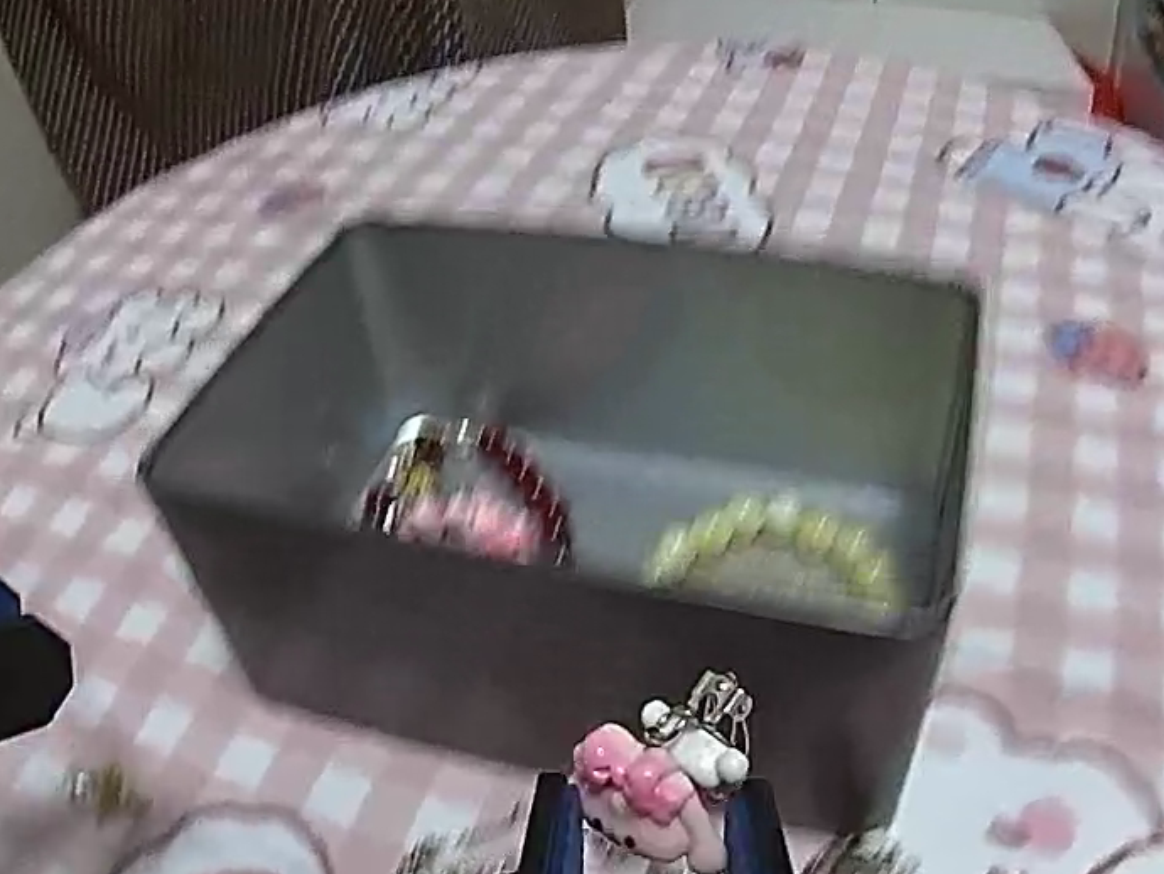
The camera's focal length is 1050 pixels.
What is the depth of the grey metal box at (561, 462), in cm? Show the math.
Actual span ≈ 11.3 cm
Endpoints: (507, 762), (602, 241)
Span in pixels = √((602 - 507)² + (762 - 241)²) = 530 px
Distance = focal length × actual span / span in pixels = 1050 × 11.3 / 530 = 22.4 cm
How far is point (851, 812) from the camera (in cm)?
18.4
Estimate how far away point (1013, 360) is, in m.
0.289
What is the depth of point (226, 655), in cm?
23.2
